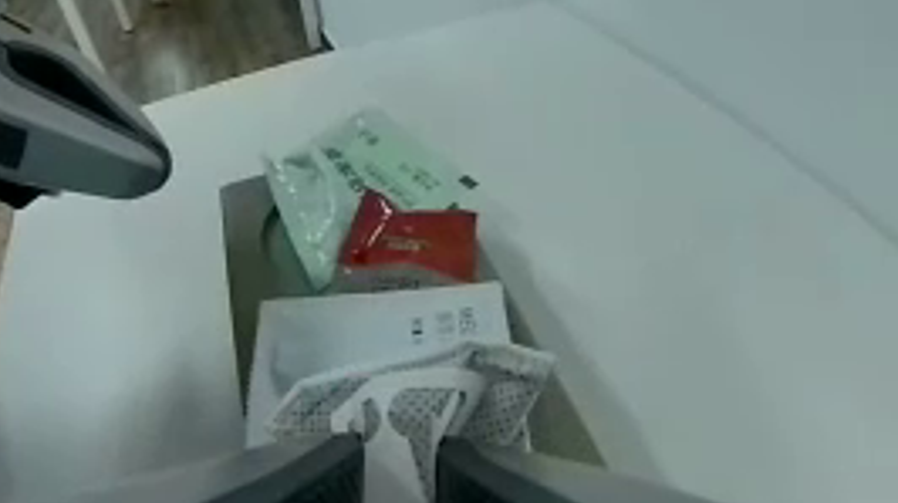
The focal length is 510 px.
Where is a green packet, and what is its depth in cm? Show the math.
Pixel: (369, 150)
Edges: (284, 227), (432, 153)
Span in pixels = sqrt((432 - 284)**2 + (227 - 153)**2) = 165 px
Actual span ~ 8.7 cm
Distance from the camera = focal length * actual span / span in pixels = 510 * 8.7 / 165 = 26.9 cm
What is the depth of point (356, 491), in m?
0.10
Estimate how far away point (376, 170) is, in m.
0.27
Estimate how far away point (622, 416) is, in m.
0.23
